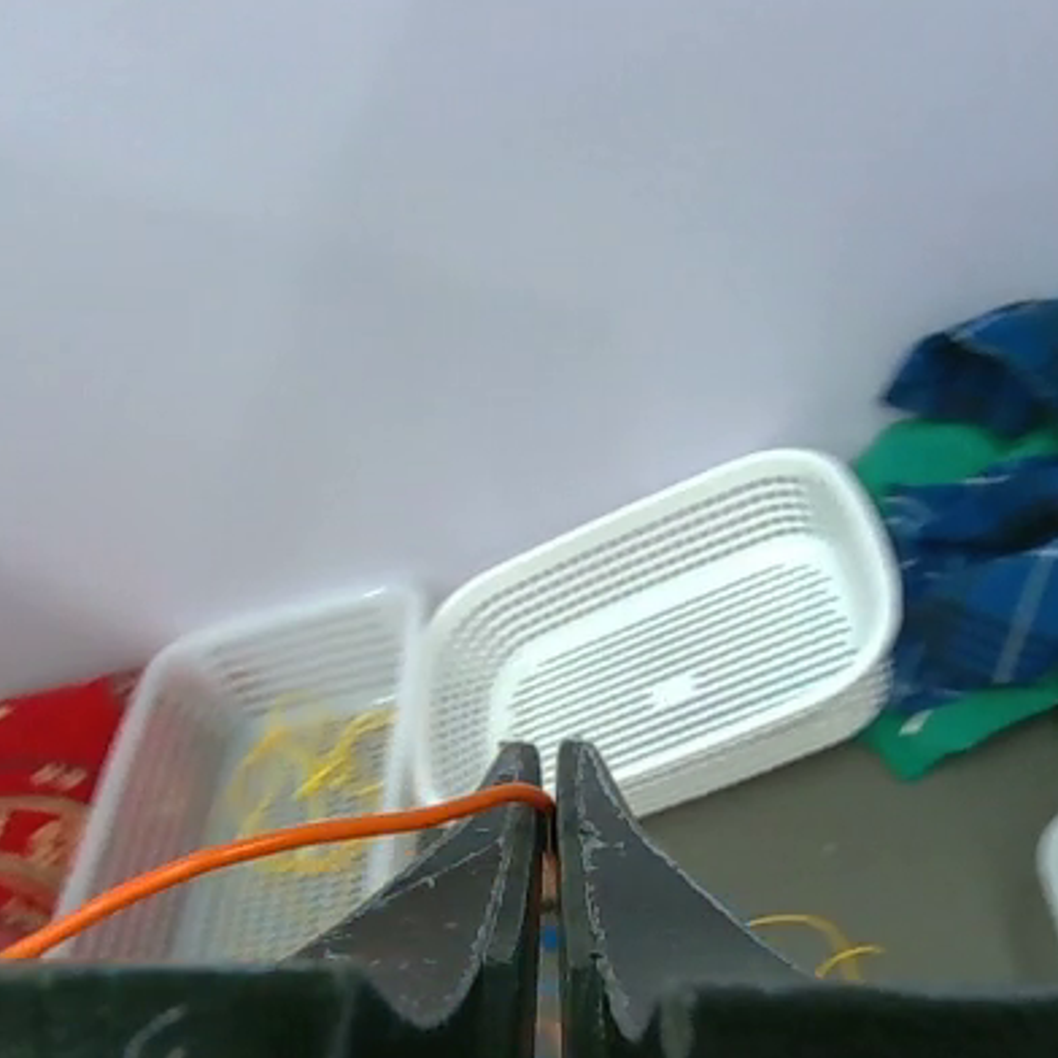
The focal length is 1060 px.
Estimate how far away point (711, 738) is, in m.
0.653
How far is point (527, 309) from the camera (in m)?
0.703
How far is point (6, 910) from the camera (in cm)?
72.0
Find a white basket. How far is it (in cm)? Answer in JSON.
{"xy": [700, 632], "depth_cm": 82.1}
